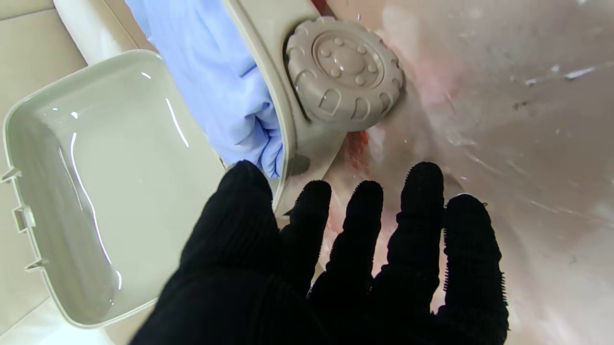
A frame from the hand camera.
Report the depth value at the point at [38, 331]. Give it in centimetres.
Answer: 25.8 centimetres
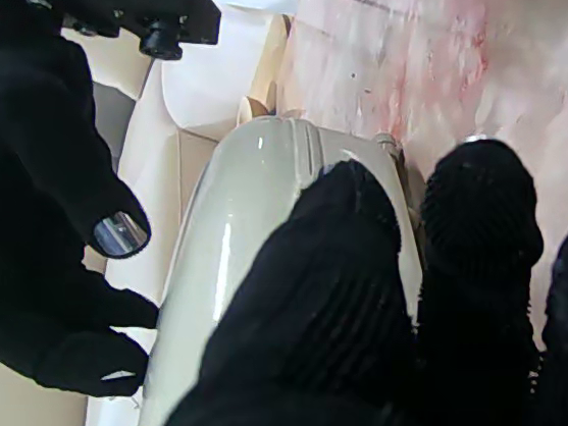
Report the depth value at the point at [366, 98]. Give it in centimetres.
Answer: 40.8 centimetres
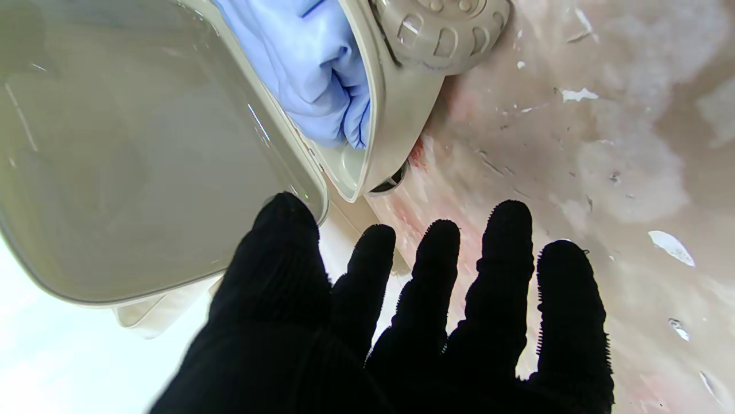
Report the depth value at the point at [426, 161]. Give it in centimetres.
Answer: 25.2 centimetres
